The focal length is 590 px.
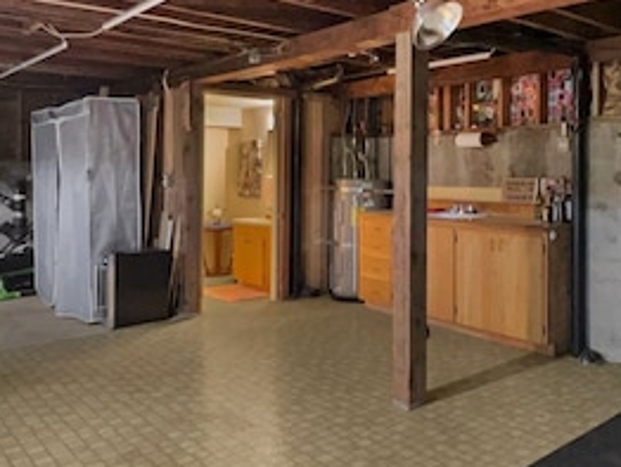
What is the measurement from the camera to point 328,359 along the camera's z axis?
4921 mm

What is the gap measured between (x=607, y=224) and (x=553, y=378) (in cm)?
129

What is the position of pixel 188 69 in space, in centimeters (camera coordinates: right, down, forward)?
(-114, -168, 625)

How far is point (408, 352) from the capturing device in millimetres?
3761

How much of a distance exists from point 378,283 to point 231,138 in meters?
4.28

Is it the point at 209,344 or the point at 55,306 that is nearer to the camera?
the point at 209,344

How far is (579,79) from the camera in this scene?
14.3 ft

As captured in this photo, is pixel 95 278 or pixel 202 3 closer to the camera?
pixel 202 3

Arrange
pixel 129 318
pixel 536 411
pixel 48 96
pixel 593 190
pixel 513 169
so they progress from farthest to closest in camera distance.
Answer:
pixel 48 96 > pixel 129 318 > pixel 513 169 > pixel 593 190 > pixel 536 411

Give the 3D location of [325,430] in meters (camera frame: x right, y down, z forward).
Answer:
(0.14, 1.10, 3.58)

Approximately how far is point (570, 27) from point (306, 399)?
3.21 metres

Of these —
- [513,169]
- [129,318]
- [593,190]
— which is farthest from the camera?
[129,318]

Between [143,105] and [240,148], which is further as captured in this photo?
[240,148]

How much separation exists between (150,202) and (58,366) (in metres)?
2.30

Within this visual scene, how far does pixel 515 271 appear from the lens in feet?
15.7

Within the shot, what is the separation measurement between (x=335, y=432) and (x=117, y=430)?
1.23 m

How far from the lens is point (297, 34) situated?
15.5ft

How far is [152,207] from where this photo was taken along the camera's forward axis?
7.01 m

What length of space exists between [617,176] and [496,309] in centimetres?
154

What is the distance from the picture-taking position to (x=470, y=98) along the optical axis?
555 centimetres

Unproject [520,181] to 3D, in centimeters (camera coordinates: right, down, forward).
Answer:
(196, -48, 517)

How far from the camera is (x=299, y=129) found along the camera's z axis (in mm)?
7283

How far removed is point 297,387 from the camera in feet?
14.2
